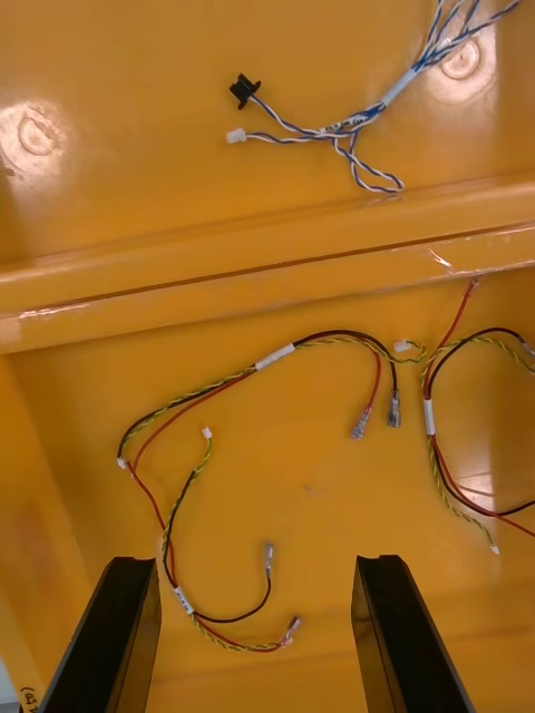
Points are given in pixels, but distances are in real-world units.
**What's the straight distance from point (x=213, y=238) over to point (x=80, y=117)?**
107 mm

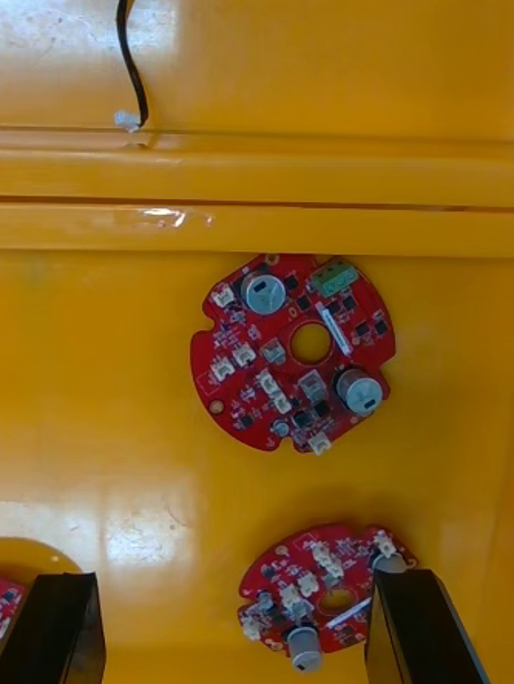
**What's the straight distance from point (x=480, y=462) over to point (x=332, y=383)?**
90 mm

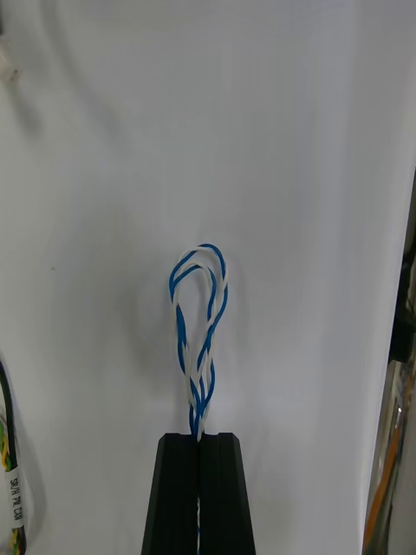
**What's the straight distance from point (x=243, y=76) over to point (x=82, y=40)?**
44 mm

